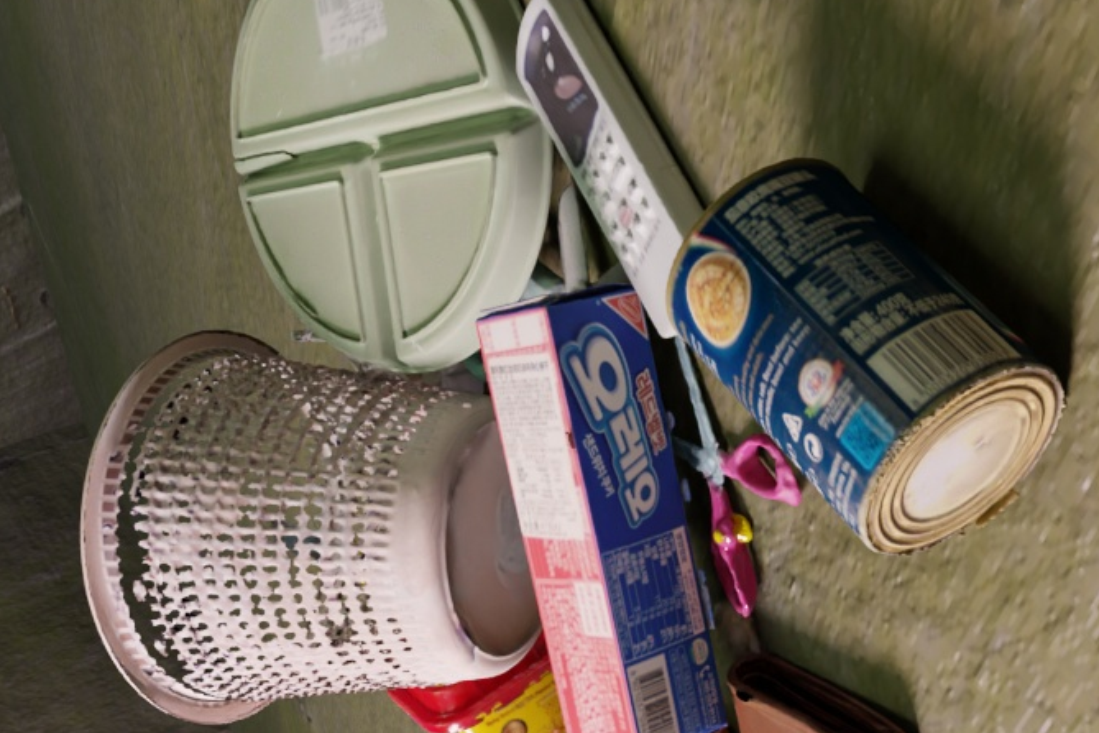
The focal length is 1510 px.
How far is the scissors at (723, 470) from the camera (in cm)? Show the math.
Opposite edges: (675, 338), (754, 608)
True size parallel to the image plane ≈ 12.2 cm
Size in pixels = √((754 - 675)² + (608 - 338)²) = 281 px
Depth = focal length × true size / size in pixels = 1510 × 12.2 / 281 = 65.6 cm
